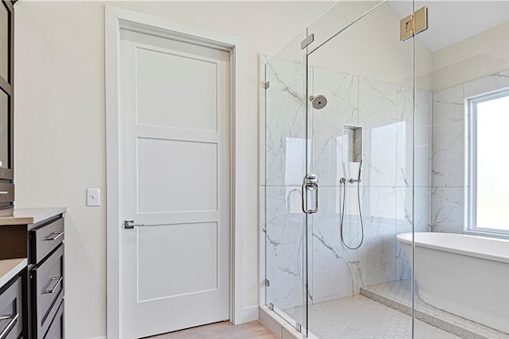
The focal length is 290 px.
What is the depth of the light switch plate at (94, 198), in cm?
191.0
